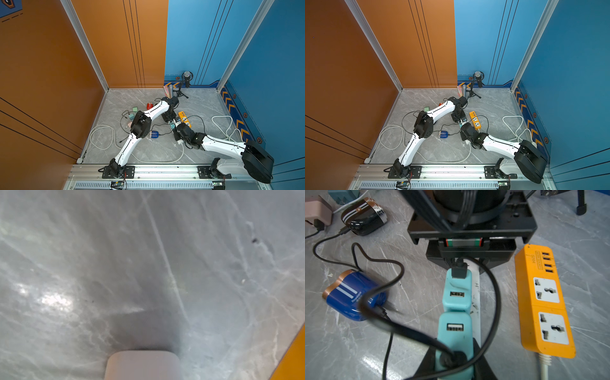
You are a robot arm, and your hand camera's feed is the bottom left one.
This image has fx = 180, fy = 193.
Euclidean pixel <206, 301>–pixel <230, 275> (cm) ... 1.5
viewer distance to pixel <246, 212> (cm) ... 7.1
pixel <83, 347> distance to camera (cm) ... 8.6
pixel <83, 347> distance from pixel <246, 212> (cm) ... 9.2
est. distance pixel <27, 202> to pixel <265, 286> (cm) ... 10.5
